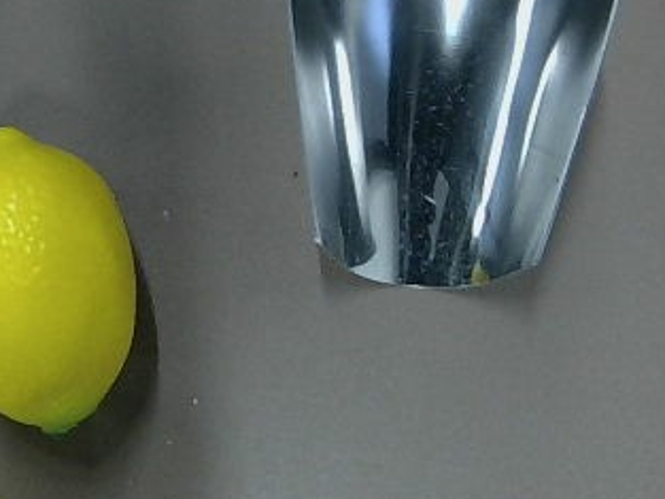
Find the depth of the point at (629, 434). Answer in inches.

I'd estimate 13.2 inches.

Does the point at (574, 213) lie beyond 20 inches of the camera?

Nope.

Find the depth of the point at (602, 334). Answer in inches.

Close to 13.2 inches.

